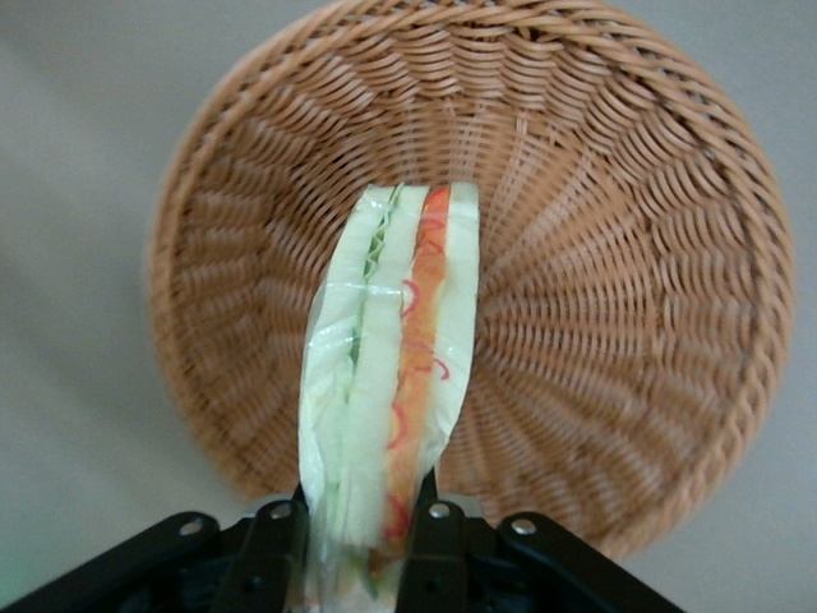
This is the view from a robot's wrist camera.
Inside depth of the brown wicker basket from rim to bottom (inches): 1.8 inches
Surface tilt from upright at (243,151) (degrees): 27°
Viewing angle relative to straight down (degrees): 19°
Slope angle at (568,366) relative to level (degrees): 2°
